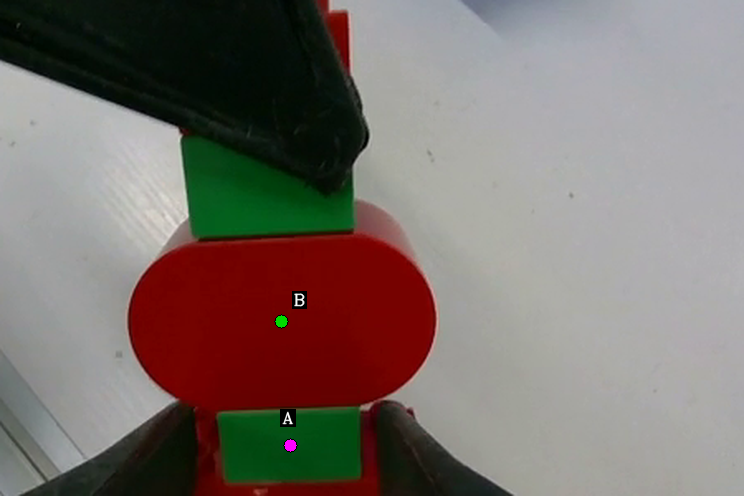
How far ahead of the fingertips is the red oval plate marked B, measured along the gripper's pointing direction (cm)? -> 0.8 cm
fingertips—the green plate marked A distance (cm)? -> 0.7 cm
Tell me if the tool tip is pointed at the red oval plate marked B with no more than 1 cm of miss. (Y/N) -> N
